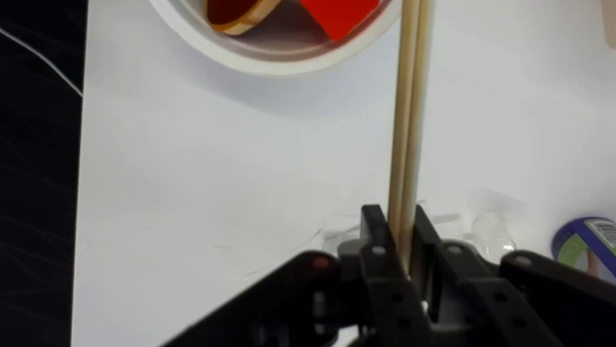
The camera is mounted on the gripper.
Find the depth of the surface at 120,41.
Depth: 11.4 in.
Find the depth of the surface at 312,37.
Depth: 9.0 in.
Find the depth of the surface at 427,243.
Depth: 5.3 in.
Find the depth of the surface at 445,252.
Depth: 4.9 in.
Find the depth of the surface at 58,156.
Depth: 47.3 in.
